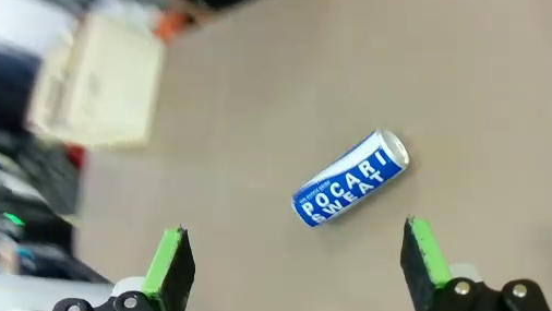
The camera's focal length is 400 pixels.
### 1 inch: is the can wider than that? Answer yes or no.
yes

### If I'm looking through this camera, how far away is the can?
14.8 inches

